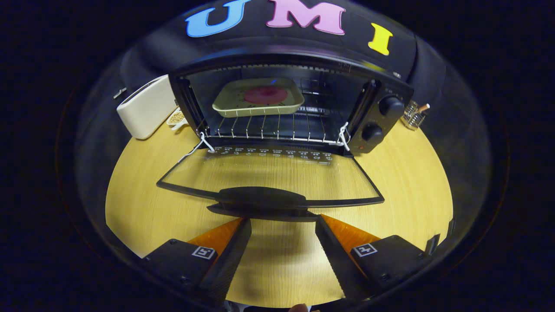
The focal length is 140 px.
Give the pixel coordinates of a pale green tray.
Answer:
(258, 100)

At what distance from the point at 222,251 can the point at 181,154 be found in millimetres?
256

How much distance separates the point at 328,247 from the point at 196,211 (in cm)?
19.1

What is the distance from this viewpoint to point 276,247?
0.162 metres

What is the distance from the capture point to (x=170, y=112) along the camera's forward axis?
33.2 centimetres

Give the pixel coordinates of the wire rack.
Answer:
(269, 128)

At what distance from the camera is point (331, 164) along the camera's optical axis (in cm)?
23.3

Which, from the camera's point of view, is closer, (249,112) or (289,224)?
(289,224)

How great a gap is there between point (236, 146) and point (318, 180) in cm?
15.6

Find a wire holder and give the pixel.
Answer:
(414, 116)

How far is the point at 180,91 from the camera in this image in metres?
0.137

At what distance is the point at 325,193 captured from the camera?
0.205m

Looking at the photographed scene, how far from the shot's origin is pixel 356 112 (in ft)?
0.537

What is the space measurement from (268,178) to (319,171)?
0.084 metres

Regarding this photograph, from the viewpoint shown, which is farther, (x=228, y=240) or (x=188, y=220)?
(x=188, y=220)

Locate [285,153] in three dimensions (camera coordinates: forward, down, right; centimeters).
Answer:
(24.3, -1.7, 0.7)

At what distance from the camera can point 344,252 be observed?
68mm

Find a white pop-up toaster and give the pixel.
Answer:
(146, 112)

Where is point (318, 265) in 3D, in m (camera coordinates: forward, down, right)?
(0.141, 0.166, 0.052)

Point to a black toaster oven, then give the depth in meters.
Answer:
(382,116), 0.155 meters

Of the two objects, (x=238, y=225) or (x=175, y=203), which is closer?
(x=238, y=225)

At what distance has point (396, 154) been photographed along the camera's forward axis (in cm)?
26.3
